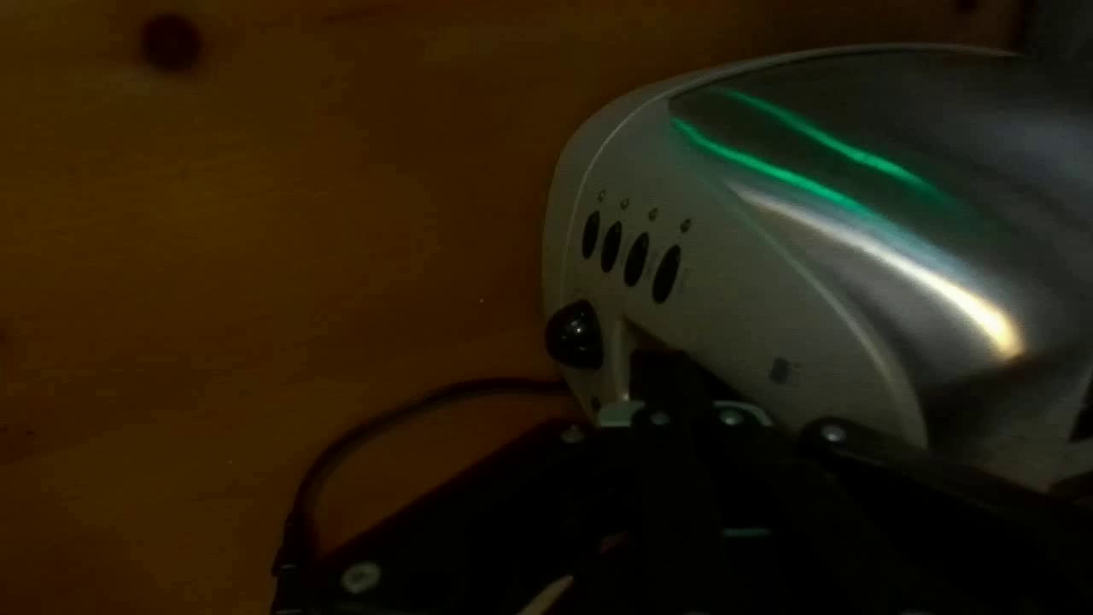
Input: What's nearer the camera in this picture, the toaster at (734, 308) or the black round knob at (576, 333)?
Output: The closer one is the toaster.
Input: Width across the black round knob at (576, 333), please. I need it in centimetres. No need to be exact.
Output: Best guess: 2 centimetres.
